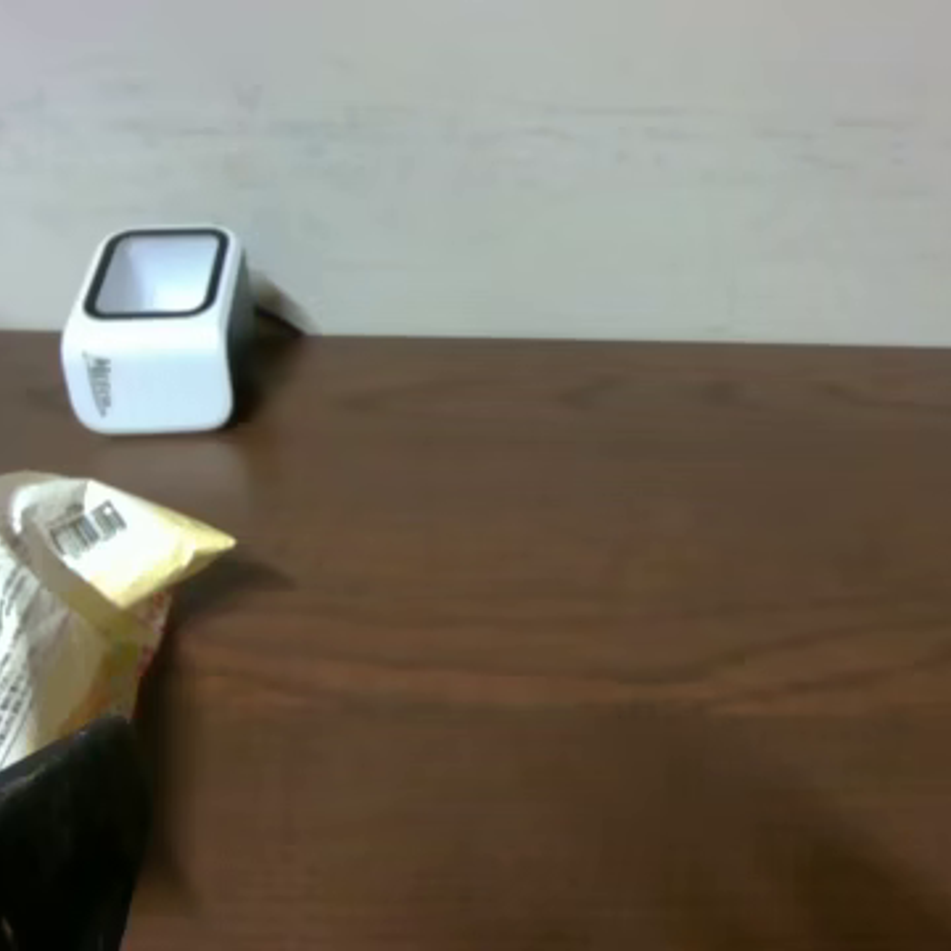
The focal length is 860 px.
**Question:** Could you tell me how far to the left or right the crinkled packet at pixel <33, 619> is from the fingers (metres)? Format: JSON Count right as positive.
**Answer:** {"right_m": -0.158}

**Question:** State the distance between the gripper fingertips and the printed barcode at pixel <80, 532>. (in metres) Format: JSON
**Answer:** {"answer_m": 0.286}

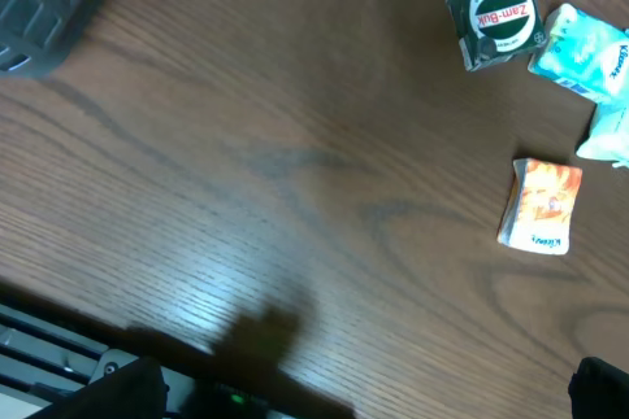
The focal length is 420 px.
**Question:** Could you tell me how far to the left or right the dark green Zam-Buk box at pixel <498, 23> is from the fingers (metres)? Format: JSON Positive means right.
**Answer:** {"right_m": 0.105}

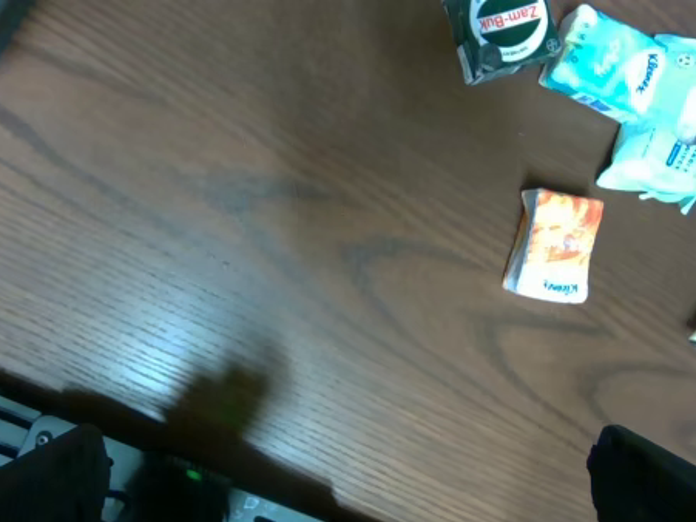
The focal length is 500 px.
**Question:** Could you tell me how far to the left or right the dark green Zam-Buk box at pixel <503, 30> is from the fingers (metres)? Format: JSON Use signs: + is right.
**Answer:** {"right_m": 0.105}

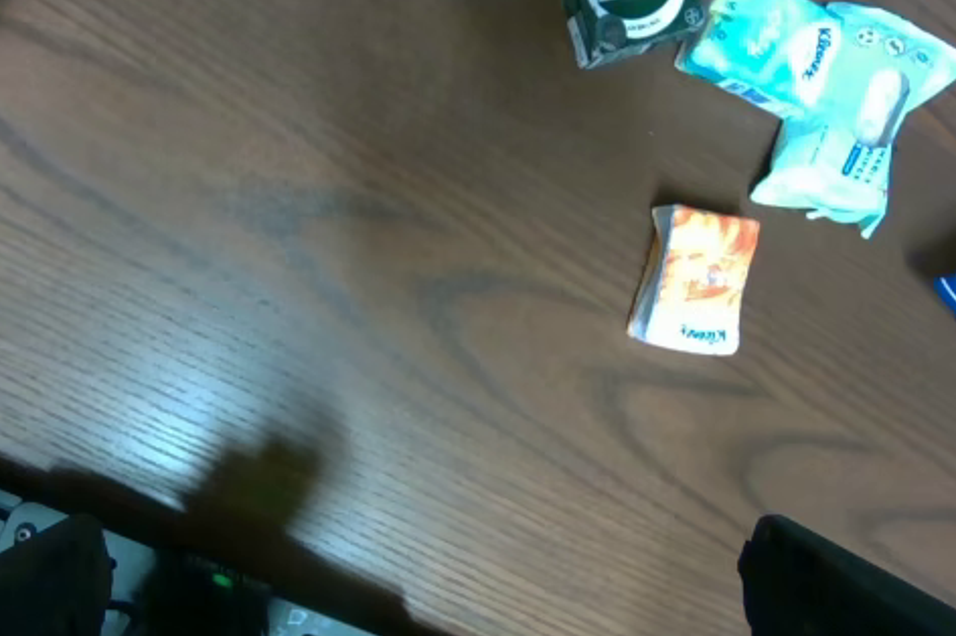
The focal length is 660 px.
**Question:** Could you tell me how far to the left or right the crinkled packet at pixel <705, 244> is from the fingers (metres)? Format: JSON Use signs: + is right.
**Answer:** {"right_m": 0.145}

